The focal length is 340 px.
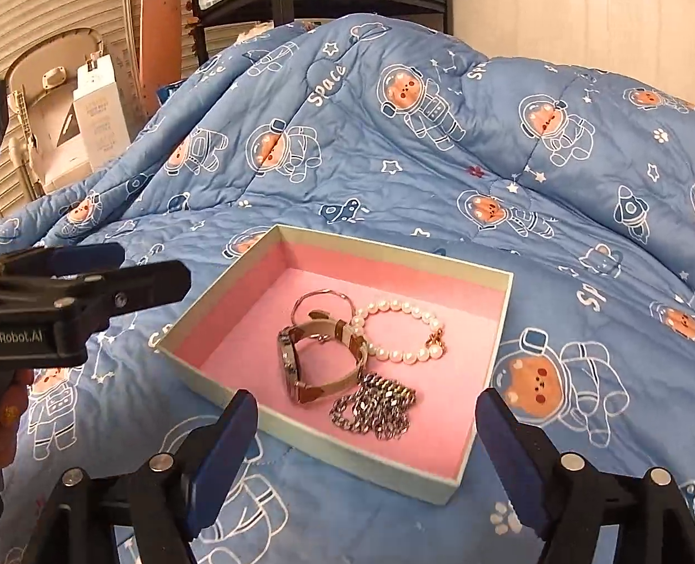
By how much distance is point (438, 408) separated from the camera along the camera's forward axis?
19.9 cm

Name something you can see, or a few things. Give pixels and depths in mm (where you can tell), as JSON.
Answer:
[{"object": "watch", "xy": [305, 359]}, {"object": "quilt", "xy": [588, 192], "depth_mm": 316}, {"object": "chain", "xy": [373, 406]}, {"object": "pearl bracelet", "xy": [398, 331]}, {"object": "thin bangle", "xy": [321, 297]}, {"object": "box", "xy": [483, 353]}]

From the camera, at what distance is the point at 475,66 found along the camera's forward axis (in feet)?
1.35

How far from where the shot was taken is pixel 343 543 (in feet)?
0.45

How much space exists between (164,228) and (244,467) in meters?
0.36

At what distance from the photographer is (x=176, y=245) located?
1.236ft

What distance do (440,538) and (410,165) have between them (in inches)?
16.15

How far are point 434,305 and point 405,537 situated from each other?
174 millimetres

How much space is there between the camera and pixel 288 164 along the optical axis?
1.419ft

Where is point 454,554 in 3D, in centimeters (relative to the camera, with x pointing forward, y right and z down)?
(12.5, 5.2, 13.6)

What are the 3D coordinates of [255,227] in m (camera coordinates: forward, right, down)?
(0.395, -0.109, -0.066)

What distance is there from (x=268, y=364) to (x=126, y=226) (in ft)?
1.25

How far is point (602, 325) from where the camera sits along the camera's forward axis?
0.680 ft

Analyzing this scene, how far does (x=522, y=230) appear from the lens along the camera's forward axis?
1.138 ft

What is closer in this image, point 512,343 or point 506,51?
point 512,343

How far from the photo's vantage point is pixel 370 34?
388mm

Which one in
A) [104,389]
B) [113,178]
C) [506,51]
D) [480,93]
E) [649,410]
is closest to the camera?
[649,410]

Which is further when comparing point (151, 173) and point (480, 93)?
point (151, 173)
